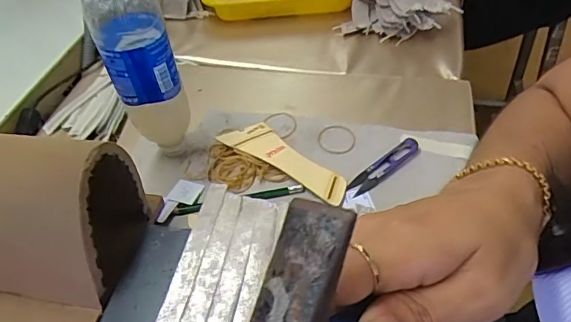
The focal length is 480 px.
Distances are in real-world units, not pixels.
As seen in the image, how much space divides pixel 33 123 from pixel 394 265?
562 mm

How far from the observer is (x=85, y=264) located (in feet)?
1.22

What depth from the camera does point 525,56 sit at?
147.2cm

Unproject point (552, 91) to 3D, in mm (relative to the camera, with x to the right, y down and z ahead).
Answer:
(196, -51, 353)

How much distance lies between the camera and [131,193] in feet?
1.51

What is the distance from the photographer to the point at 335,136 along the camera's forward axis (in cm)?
55.9

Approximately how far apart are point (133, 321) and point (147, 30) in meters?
0.27

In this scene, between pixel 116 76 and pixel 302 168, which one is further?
pixel 302 168

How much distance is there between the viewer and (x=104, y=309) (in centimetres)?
38.1

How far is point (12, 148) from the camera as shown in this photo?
0.39 meters

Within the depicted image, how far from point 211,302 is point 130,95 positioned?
0.705 ft

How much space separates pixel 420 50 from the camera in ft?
2.24

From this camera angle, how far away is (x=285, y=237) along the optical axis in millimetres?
144

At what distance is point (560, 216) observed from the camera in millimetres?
247

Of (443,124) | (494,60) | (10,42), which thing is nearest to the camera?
(443,124)

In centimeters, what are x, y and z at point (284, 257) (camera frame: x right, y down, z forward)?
(0.0, 2.9, 14.2)

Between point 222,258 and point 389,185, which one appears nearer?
point 222,258

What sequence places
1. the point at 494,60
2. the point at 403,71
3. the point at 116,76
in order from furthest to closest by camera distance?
the point at 494,60
the point at 403,71
the point at 116,76

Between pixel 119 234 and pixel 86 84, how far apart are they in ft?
0.87

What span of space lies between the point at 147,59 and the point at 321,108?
23.2cm

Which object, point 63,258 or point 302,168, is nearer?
point 63,258

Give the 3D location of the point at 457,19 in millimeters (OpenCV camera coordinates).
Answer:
(259, -212, 721)

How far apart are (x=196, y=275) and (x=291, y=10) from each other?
1.598 ft
